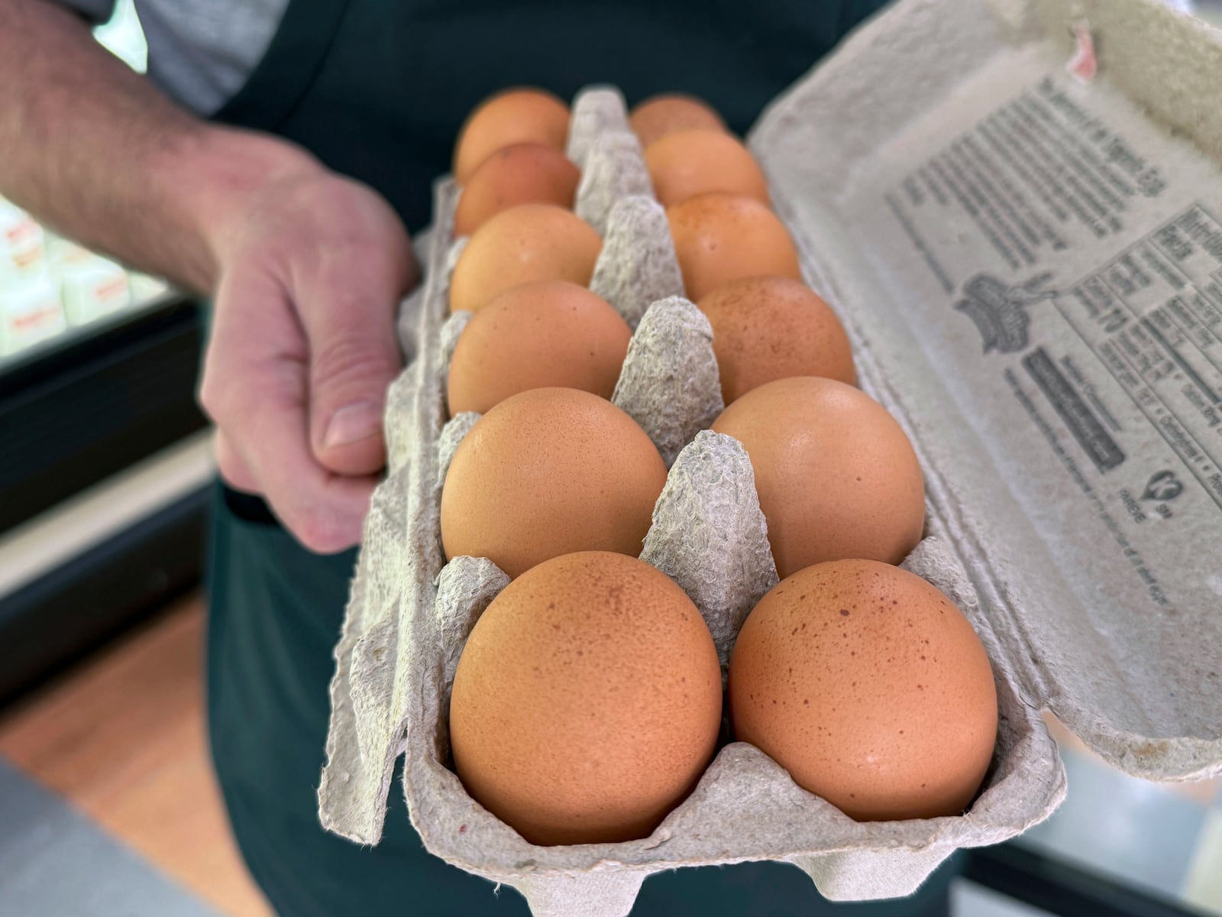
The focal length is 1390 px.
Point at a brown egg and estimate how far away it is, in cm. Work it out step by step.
Location: (586, 701)
Endpoints: (535, 843), (635, 559)
Size in pixels = √((635 - 535)² + (843 - 559)²) = 301 px
Actual size ≈ 4.7 cm
Depth = focal length × actual size / size in pixels = 1390 × 4.7 / 301 = 21.7 cm
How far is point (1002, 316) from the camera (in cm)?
29.3
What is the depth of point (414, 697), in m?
0.227
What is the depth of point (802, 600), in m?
0.227
